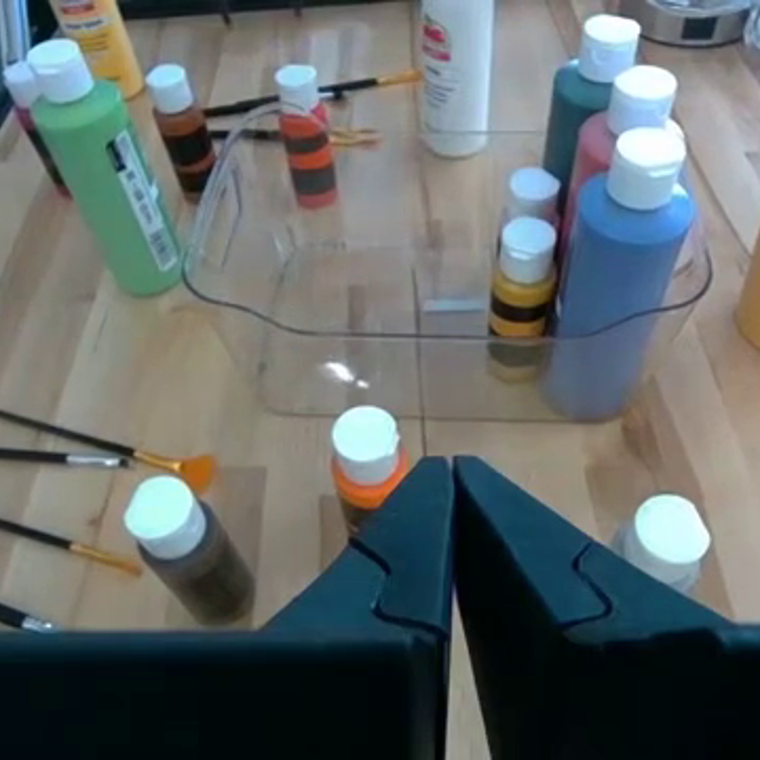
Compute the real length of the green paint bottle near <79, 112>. About 161 millimeters.
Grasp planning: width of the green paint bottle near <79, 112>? About 48 millimeters.
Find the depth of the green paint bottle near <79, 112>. About 366 millimeters.
